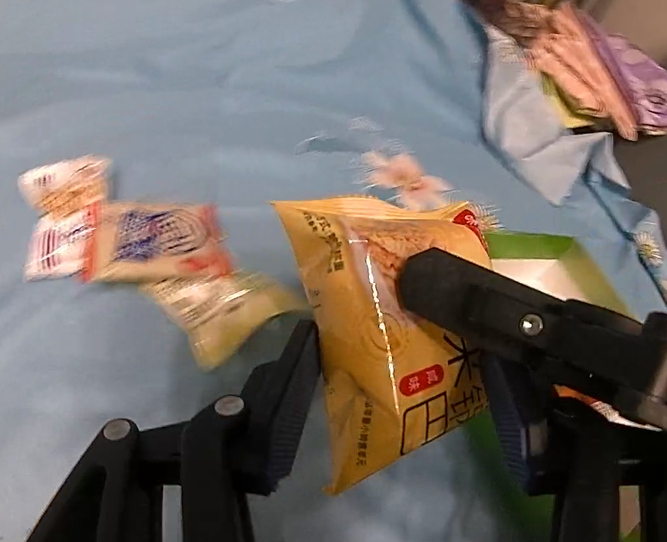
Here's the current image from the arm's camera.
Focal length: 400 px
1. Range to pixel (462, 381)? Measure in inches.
About 4.1 in.
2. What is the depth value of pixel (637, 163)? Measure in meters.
About 0.634 m.
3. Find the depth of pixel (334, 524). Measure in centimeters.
About 18.7 cm.
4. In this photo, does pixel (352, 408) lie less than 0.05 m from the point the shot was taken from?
No.
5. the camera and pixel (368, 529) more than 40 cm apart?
No.
